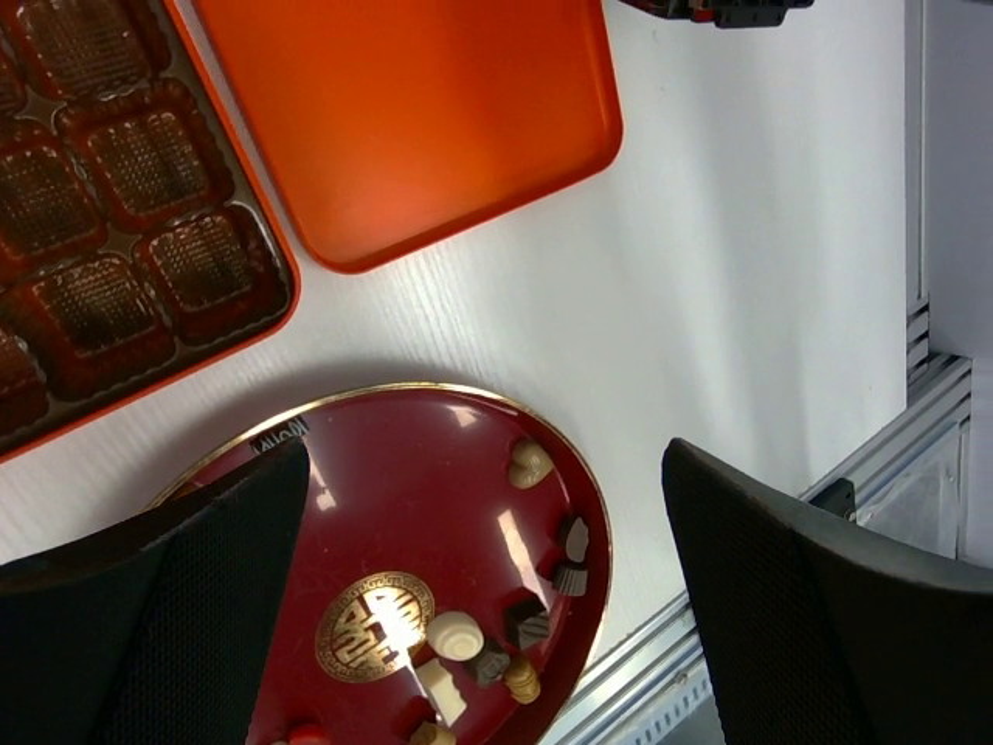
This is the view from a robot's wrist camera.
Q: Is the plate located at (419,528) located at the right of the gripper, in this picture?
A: no
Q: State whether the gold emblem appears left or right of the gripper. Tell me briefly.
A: Measured against the claw, the gold emblem lies left.
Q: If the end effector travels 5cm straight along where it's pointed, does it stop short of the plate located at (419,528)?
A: yes
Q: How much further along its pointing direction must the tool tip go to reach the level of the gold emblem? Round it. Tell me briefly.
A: The remaining forward travel before the fingers are even with the gold emblem is 3cm.
